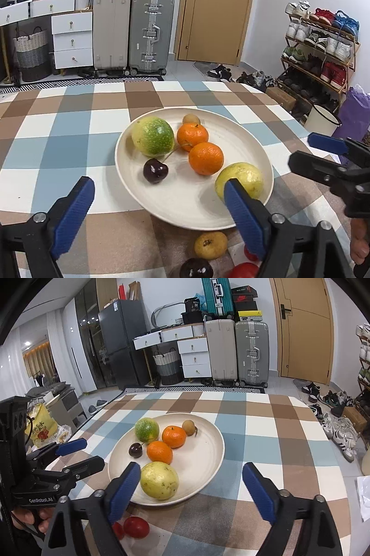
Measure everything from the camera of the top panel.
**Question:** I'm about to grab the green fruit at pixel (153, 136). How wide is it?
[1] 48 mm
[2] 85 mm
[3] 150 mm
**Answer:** 1

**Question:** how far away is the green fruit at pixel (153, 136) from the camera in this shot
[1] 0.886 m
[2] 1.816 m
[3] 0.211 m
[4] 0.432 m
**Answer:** 3

